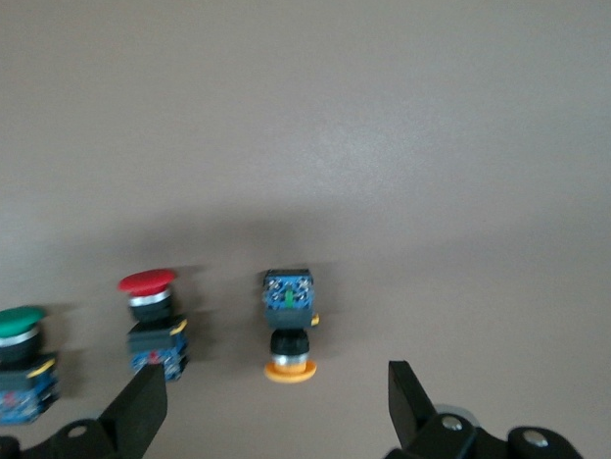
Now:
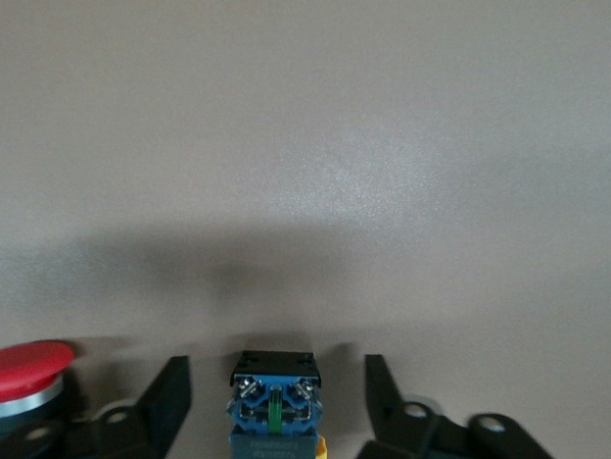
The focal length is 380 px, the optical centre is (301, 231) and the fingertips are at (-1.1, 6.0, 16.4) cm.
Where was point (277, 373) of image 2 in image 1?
[289, 275]
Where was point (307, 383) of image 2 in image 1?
[305, 280]
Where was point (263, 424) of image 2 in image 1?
[283, 303]
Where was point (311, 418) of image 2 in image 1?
[308, 298]
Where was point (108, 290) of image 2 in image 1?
[189, 239]
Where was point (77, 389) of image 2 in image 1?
[176, 295]
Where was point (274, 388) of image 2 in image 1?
[287, 284]
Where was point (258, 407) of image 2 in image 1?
[280, 294]
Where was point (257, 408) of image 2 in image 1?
[279, 295]
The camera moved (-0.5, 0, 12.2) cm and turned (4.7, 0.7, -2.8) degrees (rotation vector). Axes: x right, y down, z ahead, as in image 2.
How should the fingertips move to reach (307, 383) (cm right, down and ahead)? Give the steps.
Match in image 1: (305, 280)
Lens distortion: small
Without the rotation = (305, 280) rotated by (-4.7, -0.7, 2.8) degrees = (297, 312)
Disparity in y = 312 - 383 = -71 px
Pixels from centre = 312 - 231 = 81 px
Depth = (focal length * move down - pixels from centre * move ahead) / disparity = (380 * 0 - 81 * 12.2) / (-71) = (0 - 988.2) / (-71) = -988.2 / (-71) = 13.9 cm
Right of the camera = (x - centre x) * depth / focal length = (307 - 301) * 13.9 / 380 = 0.2 cm
Down from the camera = (y - centre y) * depth / focal length = (383 - 231) * 13.9 / 380 = 5.6 cm
From the fingertips = (right, down, depth) - fingertips = (0.2, 5.6, 13.9) - (-1.1, 6.0, 16.4) = (1.3, -0.4, -2.5) cm
Between the fingers? yes
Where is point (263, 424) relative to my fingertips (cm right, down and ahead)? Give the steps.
Match in image 1: (283, 303)
Lens distortion: small
Without the rotation = (283, 303) rotated by (-4.7, -0.7, 2.8) degrees = (274, 335)
Disparity in y = 335 - 424 = -89 px
Pixels from centre = 335 - 231 = 104 px
Depth = (focal length * move down - pixels from centre * move ahead) / disparity = (380 * 0 - 104 * 12.2) / (-89) = (0 - 1268.8) / (-89) = -1268.8 / (-89) = 14.3 cm
Right of the camera = (x - centre x) * depth / focal length = (263 - 301) * 14.3 / 380 = -1.4 cm
Down from the camera = (y - centre y) * depth / focal length = (424 - 231) * 14.3 / 380 = 7.3 cm
From the fingertips = (right, down, depth) - fingertips = (-1.4, 7.3, 14.3) - (-1.1, 6.0, 16.4) = (-0.3, 1.3, -2.1) cm
Between the fingers? maybe
